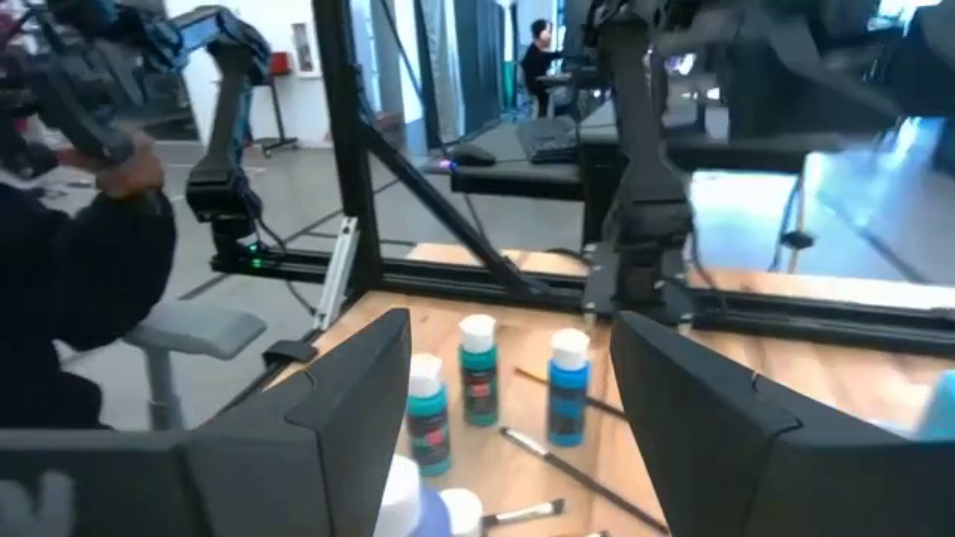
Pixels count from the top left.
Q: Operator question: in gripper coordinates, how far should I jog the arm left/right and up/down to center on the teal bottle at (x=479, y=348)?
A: 0.6 cm to the left, 14.5 cm down
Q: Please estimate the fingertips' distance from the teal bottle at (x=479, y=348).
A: 29.5 cm
